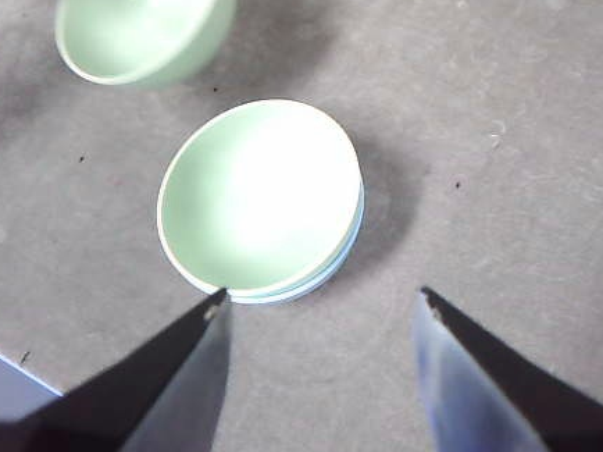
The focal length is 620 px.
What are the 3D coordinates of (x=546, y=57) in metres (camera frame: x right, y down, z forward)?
(0.191, -0.131, 0.474)

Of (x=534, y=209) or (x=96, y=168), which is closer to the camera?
(x=534, y=209)

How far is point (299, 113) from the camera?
0.421 metres

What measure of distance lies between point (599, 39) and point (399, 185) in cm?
19.7

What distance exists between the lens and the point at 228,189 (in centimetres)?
45.7

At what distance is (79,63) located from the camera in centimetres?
45.6

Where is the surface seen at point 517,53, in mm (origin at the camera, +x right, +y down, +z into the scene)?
(170, -136, 480)

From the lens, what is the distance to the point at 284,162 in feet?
1.497

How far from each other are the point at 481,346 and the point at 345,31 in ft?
1.501

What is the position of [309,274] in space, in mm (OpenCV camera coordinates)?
(5, 29, 383)

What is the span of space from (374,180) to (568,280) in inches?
5.89

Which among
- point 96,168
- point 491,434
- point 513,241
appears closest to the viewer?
point 491,434

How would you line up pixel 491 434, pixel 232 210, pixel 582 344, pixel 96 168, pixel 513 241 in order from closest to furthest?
pixel 491 434 → pixel 582 344 → pixel 513 241 → pixel 232 210 → pixel 96 168

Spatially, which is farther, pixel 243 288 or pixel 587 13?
pixel 587 13

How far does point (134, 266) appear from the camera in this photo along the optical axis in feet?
1.548

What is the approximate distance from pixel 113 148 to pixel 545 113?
1.121 ft

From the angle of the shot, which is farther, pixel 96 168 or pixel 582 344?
pixel 96 168

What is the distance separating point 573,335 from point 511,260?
60 mm

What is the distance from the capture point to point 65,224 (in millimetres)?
497

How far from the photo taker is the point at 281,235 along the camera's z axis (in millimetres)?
450

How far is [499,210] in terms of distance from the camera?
0.435m

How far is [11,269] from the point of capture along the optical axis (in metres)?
0.490

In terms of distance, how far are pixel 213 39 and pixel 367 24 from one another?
13.7 centimetres
